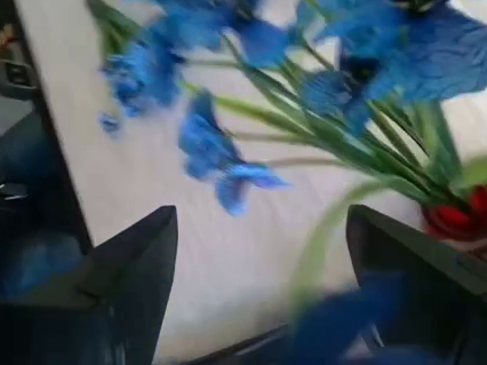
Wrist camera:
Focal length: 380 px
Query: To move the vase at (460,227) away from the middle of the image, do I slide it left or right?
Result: right
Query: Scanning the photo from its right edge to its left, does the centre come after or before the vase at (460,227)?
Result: after
